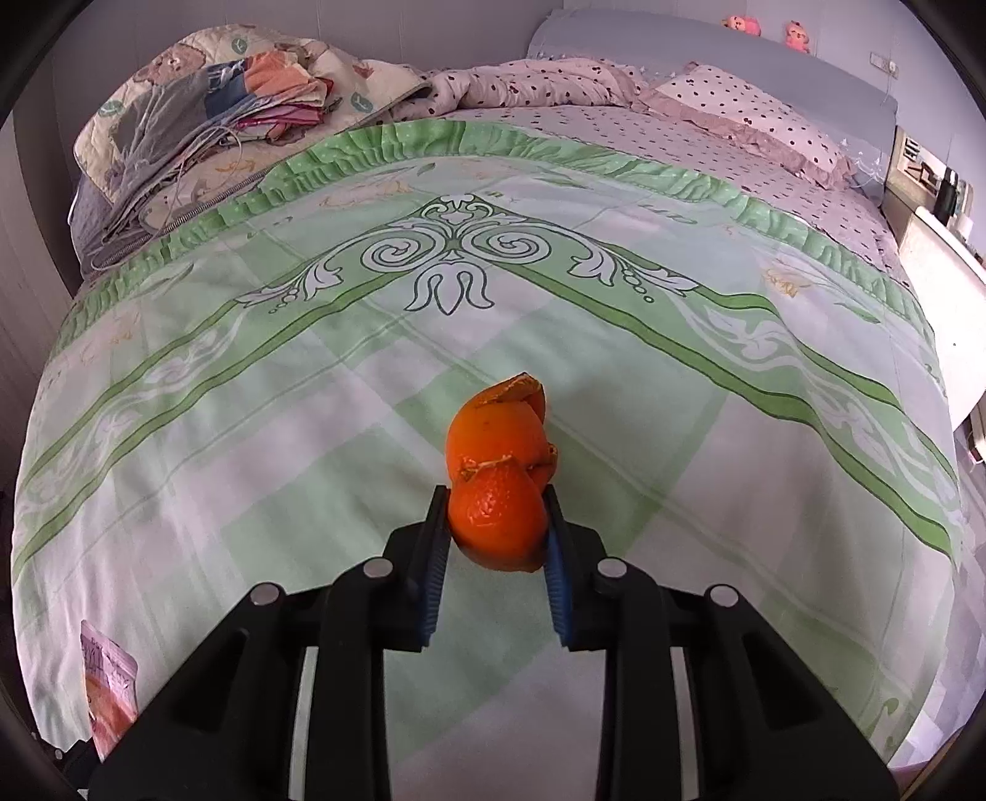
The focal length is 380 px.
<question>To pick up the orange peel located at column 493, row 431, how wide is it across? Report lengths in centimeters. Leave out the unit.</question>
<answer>3.4</answer>
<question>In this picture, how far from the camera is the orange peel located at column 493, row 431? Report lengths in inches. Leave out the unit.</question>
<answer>4.5</answer>
